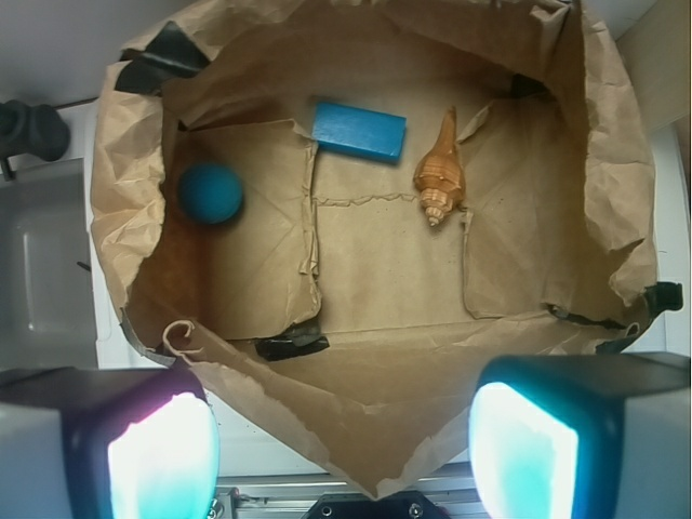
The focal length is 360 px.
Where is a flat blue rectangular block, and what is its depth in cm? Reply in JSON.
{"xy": [360, 131], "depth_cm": 24.5}
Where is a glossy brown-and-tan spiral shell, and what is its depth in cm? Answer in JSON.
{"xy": [440, 174], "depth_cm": 22.7}
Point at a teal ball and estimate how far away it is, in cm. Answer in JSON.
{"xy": [210, 195], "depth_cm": 23.0}
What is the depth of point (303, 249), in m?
0.257
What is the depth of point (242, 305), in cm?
25.9
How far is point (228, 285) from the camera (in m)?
0.260
